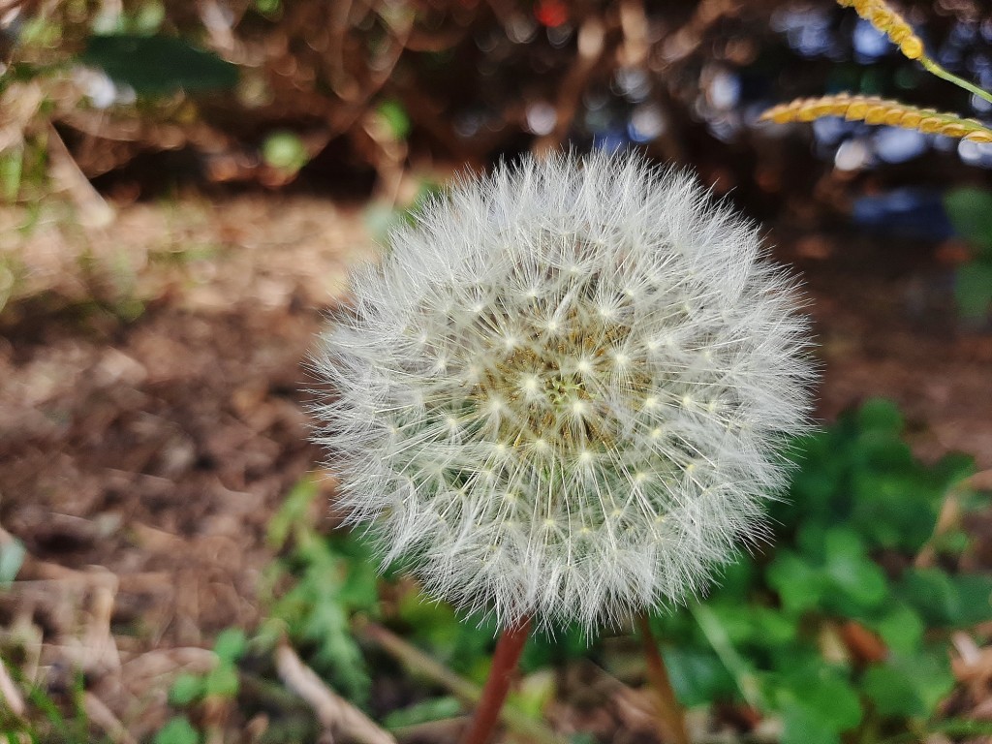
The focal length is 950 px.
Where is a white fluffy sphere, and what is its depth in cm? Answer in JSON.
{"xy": [566, 391], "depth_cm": 9.0}
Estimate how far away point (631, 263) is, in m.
0.09
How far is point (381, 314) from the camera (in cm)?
9.7
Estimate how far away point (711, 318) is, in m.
0.09
